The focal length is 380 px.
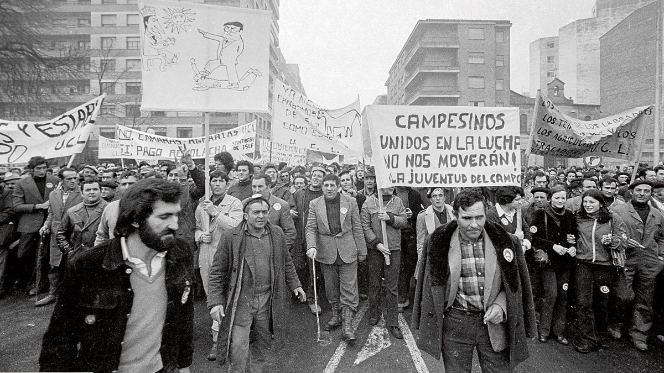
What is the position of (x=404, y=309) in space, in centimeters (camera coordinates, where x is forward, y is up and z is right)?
(601, -194, 113)

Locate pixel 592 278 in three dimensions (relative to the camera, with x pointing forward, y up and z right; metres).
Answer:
(4.76, -1.15, 3.25)

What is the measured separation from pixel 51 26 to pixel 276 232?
24641 mm

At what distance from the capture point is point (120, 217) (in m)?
2.18

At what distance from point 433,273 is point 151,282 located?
6.90 ft

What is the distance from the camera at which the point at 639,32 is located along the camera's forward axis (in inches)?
1427

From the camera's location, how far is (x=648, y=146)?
1348 inches

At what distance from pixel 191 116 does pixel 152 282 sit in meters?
45.5

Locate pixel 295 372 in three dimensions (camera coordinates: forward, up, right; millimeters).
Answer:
(4074, -1985, -386)

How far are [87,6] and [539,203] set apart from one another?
5602 cm

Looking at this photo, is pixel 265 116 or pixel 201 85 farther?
pixel 265 116

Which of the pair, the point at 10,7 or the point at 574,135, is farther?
the point at 10,7

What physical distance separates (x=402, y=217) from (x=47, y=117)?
144 ft

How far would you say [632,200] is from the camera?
517cm

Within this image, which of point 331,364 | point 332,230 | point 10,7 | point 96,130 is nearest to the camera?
point 331,364

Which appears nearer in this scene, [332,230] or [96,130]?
[332,230]

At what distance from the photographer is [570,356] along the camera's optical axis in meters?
4.45

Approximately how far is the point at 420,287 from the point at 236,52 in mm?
3319

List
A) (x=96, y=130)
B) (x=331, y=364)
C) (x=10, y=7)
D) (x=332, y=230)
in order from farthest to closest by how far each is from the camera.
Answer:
(x=96, y=130)
(x=10, y=7)
(x=332, y=230)
(x=331, y=364)

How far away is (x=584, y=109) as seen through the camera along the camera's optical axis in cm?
4450

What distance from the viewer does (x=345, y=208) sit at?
17.2ft

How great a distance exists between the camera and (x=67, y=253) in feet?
18.0

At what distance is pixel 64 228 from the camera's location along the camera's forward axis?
545 cm
